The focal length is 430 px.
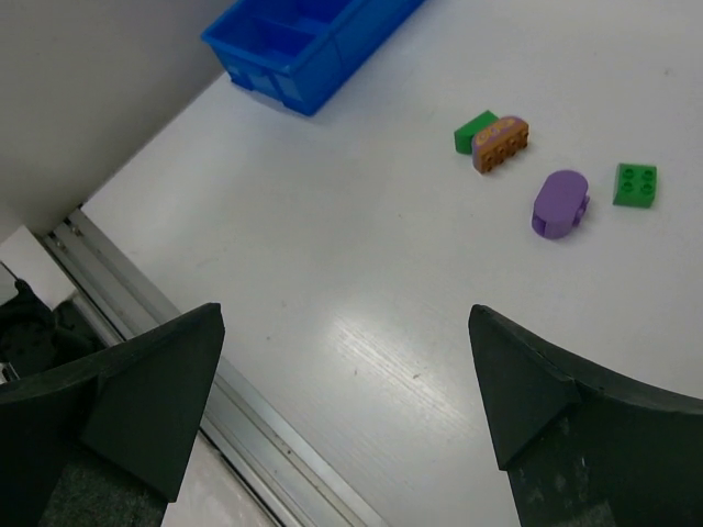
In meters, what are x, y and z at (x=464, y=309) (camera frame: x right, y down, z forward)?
(0.098, 0.046, 0.412)

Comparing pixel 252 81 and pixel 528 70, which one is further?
pixel 252 81

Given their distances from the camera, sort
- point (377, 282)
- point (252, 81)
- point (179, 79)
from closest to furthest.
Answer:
point (377, 282)
point (252, 81)
point (179, 79)

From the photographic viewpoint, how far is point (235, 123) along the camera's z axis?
0.64 metres

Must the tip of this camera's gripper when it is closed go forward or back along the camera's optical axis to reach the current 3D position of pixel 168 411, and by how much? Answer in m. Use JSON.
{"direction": "back", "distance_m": 0.040}

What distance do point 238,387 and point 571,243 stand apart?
0.36 meters

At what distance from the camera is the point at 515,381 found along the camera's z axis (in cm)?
10.4

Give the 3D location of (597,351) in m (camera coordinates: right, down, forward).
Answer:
(0.200, 0.078, 0.363)

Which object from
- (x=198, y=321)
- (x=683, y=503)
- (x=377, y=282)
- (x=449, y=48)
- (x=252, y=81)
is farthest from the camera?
(x=252, y=81)

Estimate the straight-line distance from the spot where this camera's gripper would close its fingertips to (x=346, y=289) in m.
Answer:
0.31

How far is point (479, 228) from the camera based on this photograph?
1.471ft

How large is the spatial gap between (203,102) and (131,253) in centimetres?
27.3

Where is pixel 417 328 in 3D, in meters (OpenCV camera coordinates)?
(0.055, 0.066, 0.415)

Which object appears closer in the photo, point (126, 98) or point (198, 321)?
point (198, 321)

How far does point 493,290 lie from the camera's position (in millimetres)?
413

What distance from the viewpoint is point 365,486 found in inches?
14.27

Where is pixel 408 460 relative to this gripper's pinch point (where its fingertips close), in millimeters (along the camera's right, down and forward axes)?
(45, 150, 214)

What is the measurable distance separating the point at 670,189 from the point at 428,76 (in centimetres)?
31.9

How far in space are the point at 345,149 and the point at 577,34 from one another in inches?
12.95

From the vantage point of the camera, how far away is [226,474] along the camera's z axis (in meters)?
0.39

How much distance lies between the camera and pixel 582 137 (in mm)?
467

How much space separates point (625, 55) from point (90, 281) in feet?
2.39

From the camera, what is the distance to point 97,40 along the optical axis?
59.7 cm

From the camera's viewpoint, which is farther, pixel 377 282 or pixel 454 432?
pixel 377 282

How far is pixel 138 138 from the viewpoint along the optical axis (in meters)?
0.70

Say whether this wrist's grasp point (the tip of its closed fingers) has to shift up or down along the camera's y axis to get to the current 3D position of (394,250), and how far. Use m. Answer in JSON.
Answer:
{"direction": "up", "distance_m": 0.029}

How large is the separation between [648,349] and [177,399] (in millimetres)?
375
